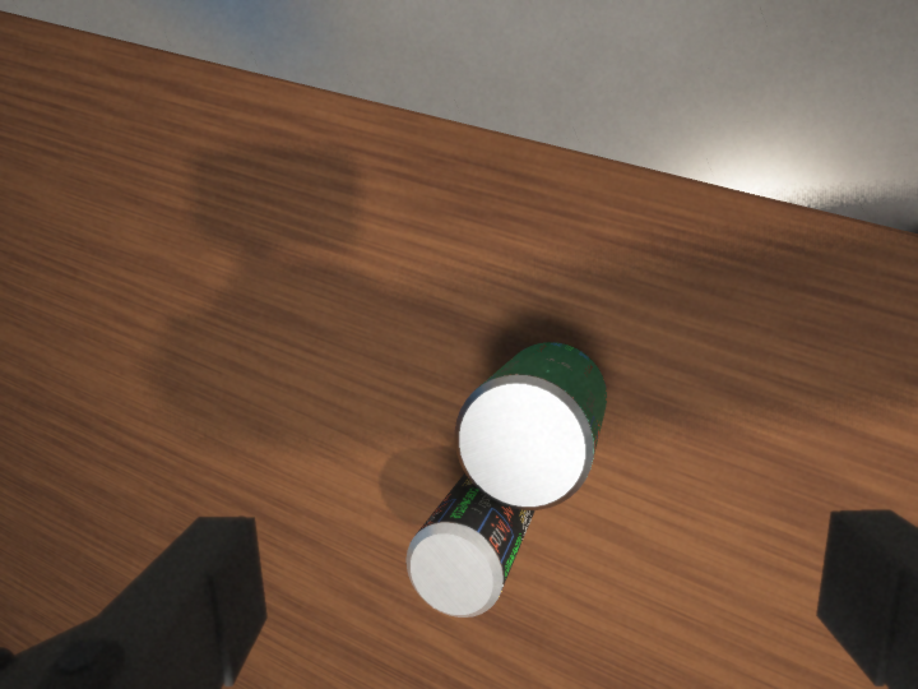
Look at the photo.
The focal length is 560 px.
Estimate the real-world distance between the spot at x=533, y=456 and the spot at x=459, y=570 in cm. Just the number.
7
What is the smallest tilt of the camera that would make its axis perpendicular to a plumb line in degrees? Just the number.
69
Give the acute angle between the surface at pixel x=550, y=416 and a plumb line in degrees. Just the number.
90
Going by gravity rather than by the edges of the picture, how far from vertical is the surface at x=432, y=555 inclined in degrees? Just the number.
90
